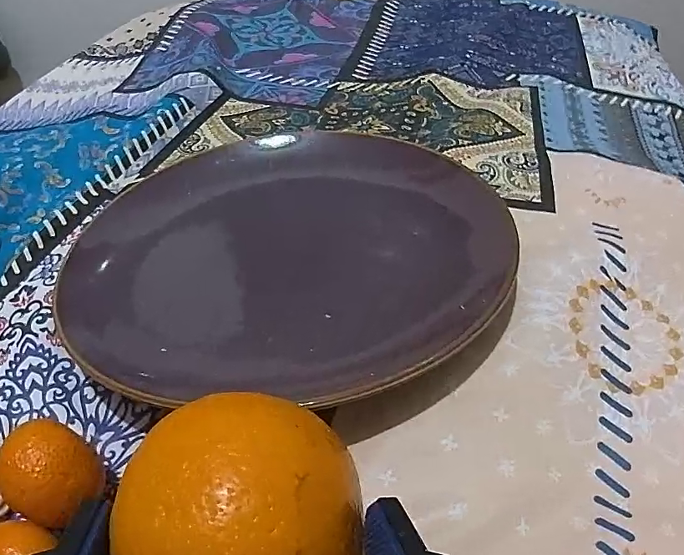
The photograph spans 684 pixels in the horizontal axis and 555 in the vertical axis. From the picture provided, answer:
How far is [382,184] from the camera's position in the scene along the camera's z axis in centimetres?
25.0

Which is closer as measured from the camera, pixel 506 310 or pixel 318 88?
pixel 506 310

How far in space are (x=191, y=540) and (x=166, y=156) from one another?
0.284 m

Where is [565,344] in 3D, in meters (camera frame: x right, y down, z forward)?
(0.085, 0.021, 0.181)

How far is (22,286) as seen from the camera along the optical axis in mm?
216

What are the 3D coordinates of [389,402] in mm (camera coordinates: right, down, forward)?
(16, 40, 164)

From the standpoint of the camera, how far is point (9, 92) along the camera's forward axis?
51.80 inches

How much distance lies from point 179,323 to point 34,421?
0.071m

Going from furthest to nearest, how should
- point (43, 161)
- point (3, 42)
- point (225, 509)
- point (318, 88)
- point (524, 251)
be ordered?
point (3, 42)
point (318, 88)
point (43, 161)
point (524, 251)
point (225, 509)

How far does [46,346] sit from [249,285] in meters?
0.089

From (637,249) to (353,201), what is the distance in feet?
0.456

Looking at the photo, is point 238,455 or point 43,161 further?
point 43,161

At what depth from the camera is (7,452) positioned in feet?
0.409

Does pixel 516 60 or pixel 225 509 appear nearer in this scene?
pixel 225 509

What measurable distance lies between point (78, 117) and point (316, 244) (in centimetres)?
29.3

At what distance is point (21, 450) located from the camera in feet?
0.408

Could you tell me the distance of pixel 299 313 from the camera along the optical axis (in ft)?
0.635

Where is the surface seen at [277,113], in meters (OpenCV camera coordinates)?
(-0.043, -0.125, 0.375)

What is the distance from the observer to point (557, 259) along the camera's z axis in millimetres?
215

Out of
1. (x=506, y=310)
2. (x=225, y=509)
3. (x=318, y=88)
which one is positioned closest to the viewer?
(x=225, y=509)

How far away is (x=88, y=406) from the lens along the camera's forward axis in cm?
17.3

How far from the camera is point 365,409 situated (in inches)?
6.38

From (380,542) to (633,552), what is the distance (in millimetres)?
90
